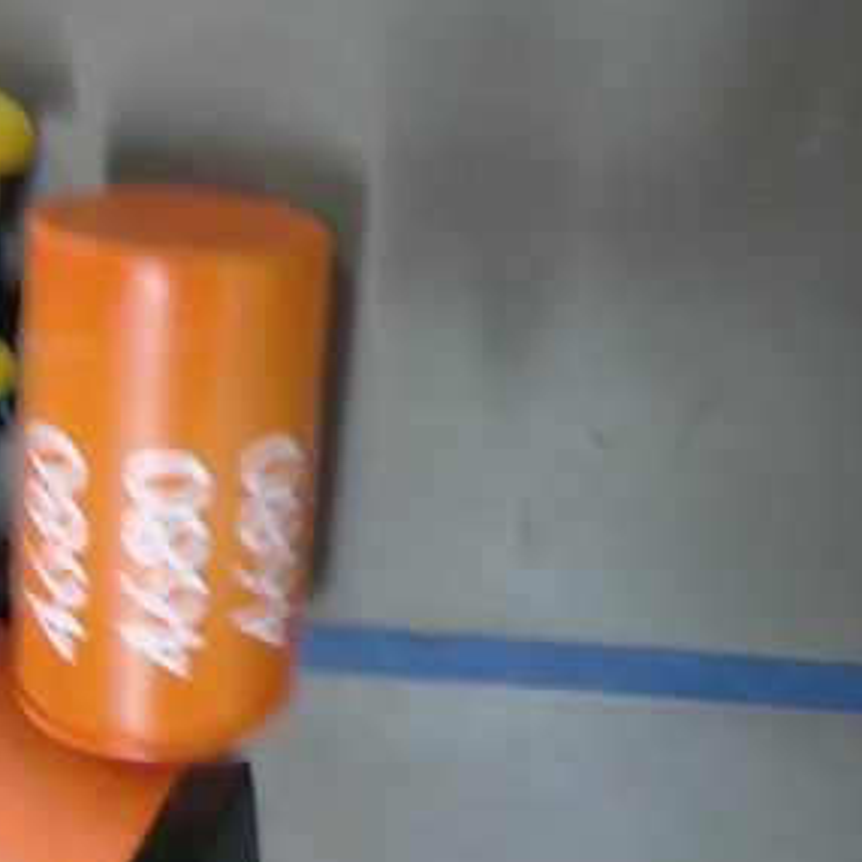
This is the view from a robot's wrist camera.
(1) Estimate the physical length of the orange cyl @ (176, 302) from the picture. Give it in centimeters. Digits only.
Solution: 9.2
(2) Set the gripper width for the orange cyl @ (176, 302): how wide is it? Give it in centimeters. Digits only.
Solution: 4.4
